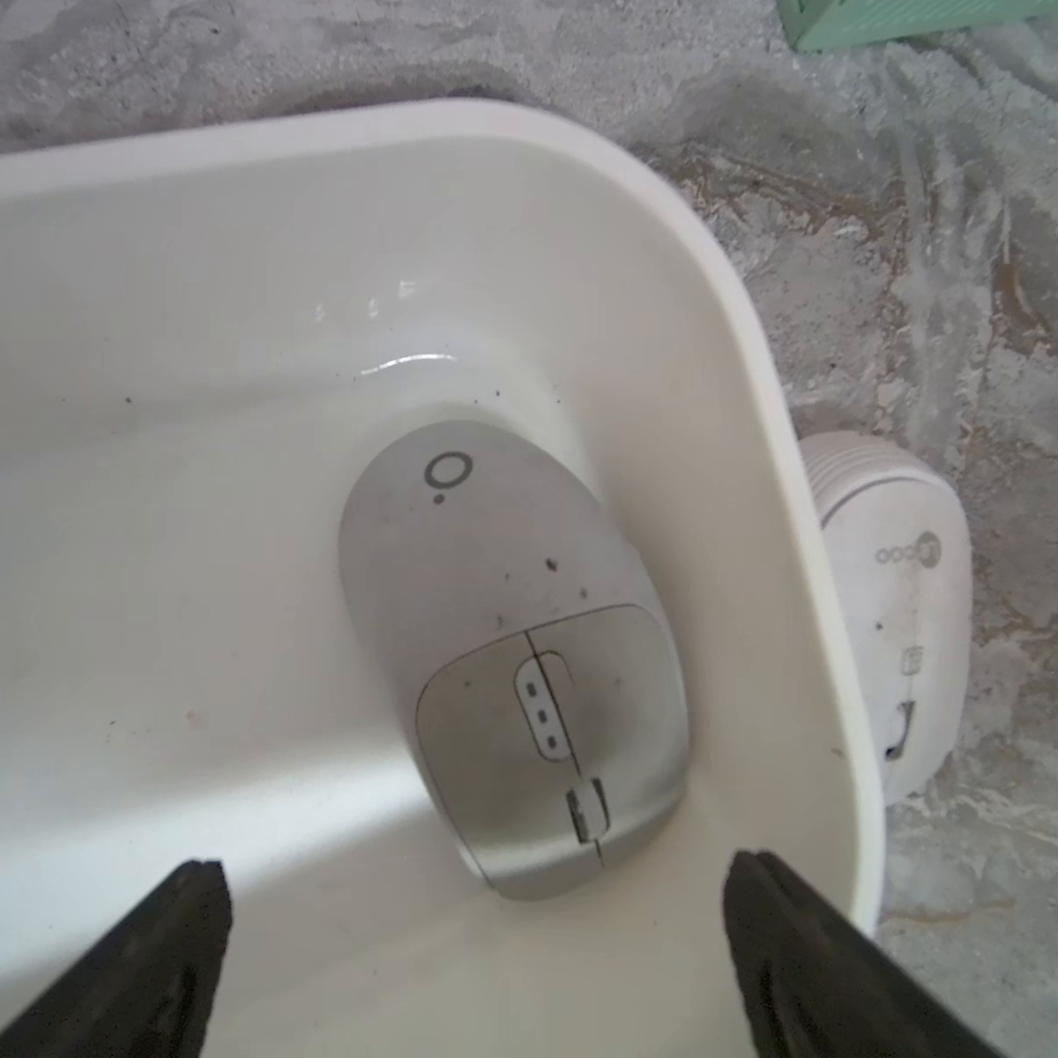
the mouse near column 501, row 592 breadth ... 5.9 cm
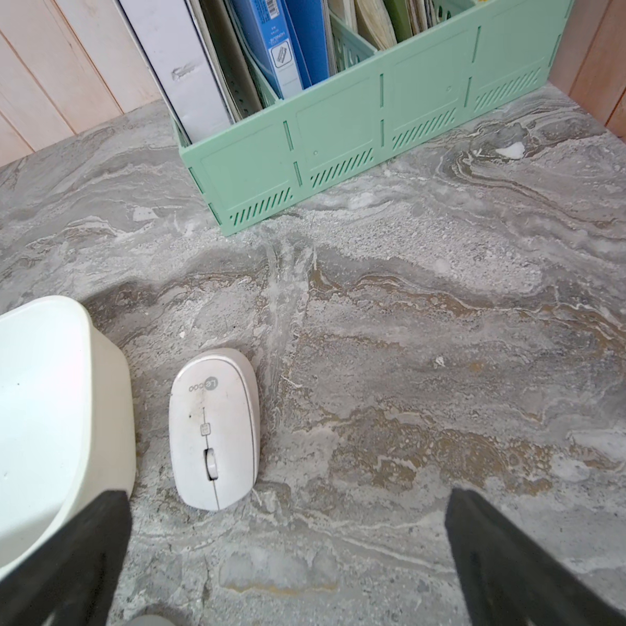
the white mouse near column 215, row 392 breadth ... 6.0 cm
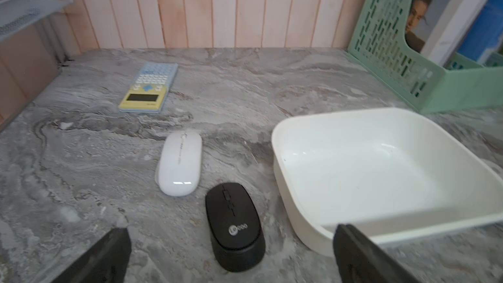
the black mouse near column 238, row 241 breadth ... 5.5 cm
